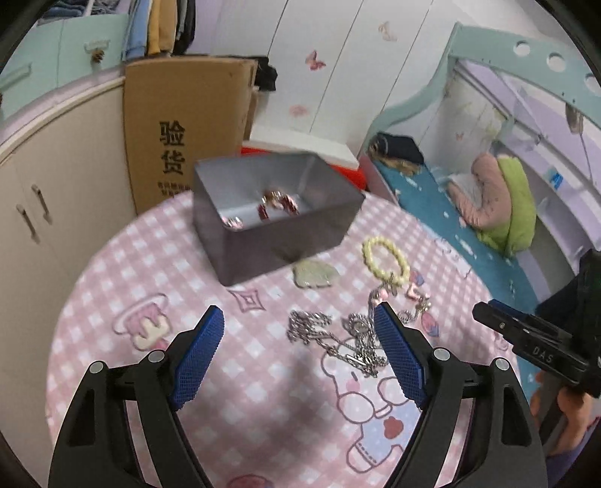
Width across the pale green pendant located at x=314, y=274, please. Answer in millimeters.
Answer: Approximately 29 millimeters.
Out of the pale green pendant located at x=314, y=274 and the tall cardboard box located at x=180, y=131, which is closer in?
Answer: the pale green pendant
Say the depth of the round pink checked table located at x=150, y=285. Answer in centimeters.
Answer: Close to 16.8 centimeters.
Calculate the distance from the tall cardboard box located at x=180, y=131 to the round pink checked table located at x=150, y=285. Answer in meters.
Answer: Approximately 0.709 meters.
